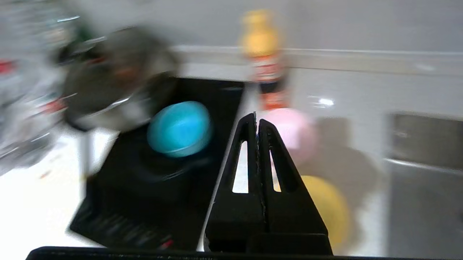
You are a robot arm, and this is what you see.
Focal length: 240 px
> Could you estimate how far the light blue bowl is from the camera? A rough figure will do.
21in
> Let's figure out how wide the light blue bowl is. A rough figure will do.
6in
